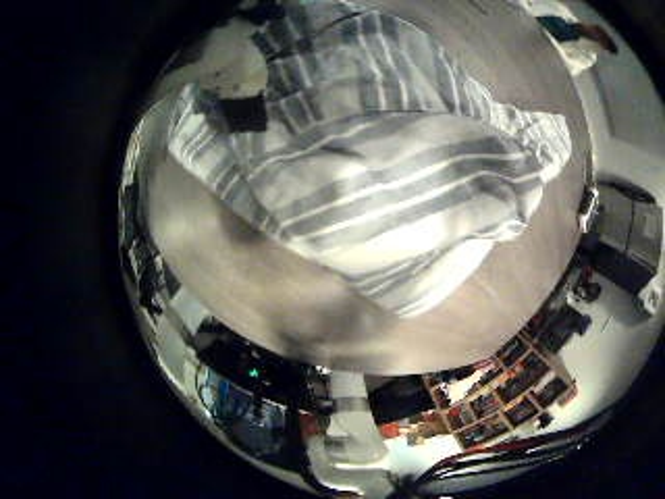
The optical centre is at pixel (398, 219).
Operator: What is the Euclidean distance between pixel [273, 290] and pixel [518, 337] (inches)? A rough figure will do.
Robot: 93 inches
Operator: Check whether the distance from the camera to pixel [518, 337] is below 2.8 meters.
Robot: yes
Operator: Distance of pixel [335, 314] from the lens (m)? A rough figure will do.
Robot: 0.19 meters
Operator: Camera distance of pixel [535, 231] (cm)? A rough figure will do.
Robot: 27 centimeters
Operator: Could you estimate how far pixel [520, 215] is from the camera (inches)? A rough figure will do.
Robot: 4 inches
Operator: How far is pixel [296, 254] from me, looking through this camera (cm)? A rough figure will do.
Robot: 15 centimeters
